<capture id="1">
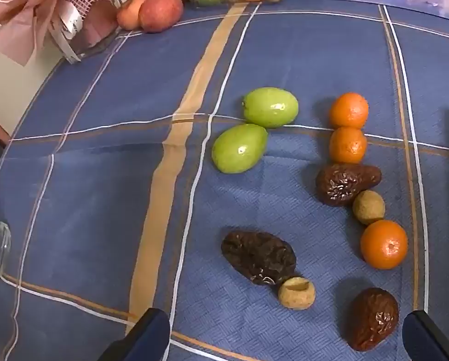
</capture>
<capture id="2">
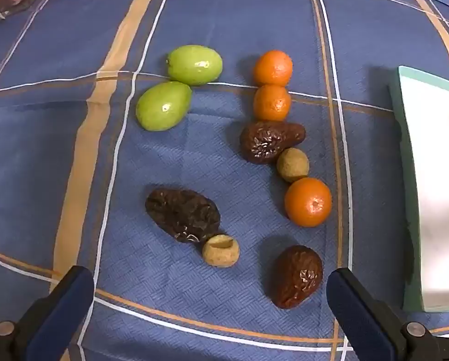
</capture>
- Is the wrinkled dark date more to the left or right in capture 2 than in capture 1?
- Left.
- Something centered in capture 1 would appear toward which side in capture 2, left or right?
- Left.
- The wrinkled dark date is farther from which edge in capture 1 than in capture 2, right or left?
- Left.
